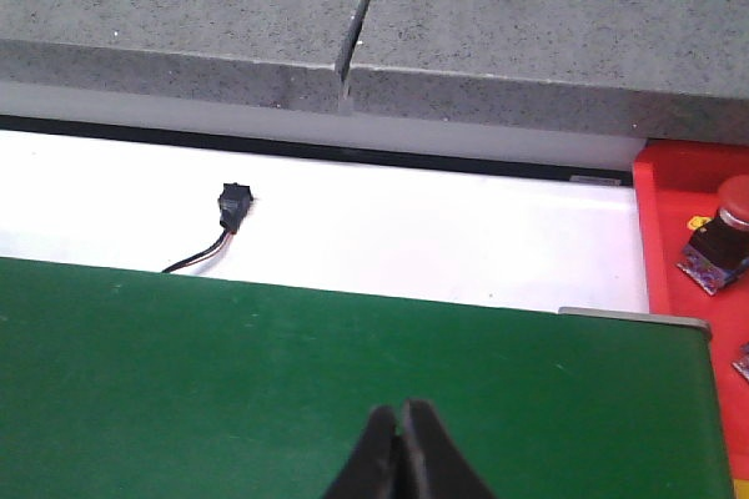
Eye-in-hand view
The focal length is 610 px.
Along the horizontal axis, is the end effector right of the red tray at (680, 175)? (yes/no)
No.
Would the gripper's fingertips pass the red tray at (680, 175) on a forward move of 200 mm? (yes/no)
No.
